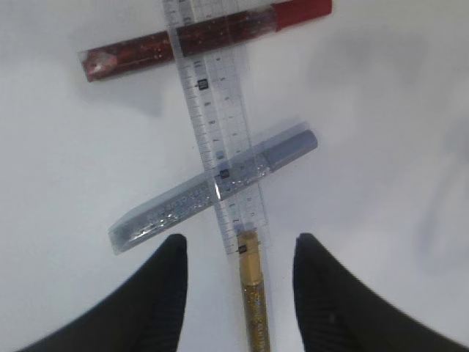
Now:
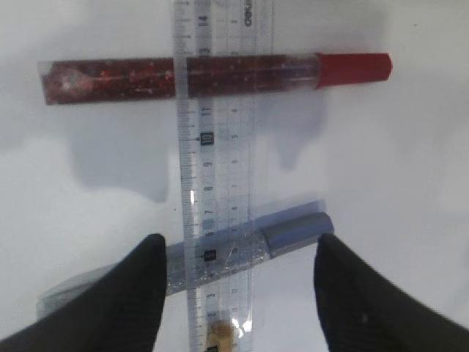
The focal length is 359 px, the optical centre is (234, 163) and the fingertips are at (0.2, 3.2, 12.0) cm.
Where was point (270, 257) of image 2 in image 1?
[271, 170]
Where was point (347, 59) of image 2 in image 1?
[295, 3]
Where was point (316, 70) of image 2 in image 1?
[273, 16]
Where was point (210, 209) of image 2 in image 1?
[217, 137]
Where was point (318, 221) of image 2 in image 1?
[304, 136]
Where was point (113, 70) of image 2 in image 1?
[128, 47]
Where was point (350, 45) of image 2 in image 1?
out of view
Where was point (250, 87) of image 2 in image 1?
[226, 40]
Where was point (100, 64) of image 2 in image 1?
[119, 45]
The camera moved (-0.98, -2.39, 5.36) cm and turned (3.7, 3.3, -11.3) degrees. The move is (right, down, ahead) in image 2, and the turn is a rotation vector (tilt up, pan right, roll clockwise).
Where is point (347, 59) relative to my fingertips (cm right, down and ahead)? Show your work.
In image 1: (295, 3)
Lens distortion: small
With the camera's turn undone = (295, 3) rotated by (-3.7, -3.3, 11.3) degrees = (300, 44)
Disparity in x = 300 - 347 = -47 px
Pixels from centre = 300 - 234 = 66 px
Depth = (focal length * move right - pixels from centre * move ahead) / disparity = (359 * (-0.98) - 66 * 5.36) / (-47) = (-351.82 - 353.76) / (-47) = -705.58 / (-47) = 15.0 cm
Right of the camera = (x - centre x) * depth / focal length = (347 - 234) * 15.0 / 359 = 4.7 cm
Down from the camera = (y - centre y) * depth / focal length = (59 - 163) * 15.0 / 359 = -4.3 cm
From the fingertips = (right, down, depth) - fingertips = (4.7, -4.3, 15.0) - (0.2, 3.2, 12.0) = (4.5, -7.5, 3.0) cm
Between the fingers? no
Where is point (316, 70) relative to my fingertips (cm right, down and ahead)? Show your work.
In image 1: (273, 16)
Lens distortion: small
With the camera's turn undone = (273, 16) rotated by (-3.7, -3.3, 11.3) degrees = (277, 51)
Disparity in x = 277 - 316 = -39 px
Pixels from centre = 277 - 234 = 43 px
Depth = (focal length * move right - pixels from centre * move ahead) / disparity = (359 * (-0.98) - 43 * 5.36) / (-39) = (-351.82 - 230.48) / (-39) = -582.3 / (-39) = 14.9 cm
Right of the camera = (x - centre x) * depth / focal length = (316 - 234) * 14.9 / 359 = 3.4 cm
Down from the camera = (y - centre y) * depth / focal length = (70 - 163) * 14.9 / 359 = -3.9 cm
From the fingertips = (right, down, depth) - fingertips = (3.4, -3.9, 14.9) - (0.2, 3.2, 12.0) = (3.2, -7.1, 2.9) cm
Between the fingers? no
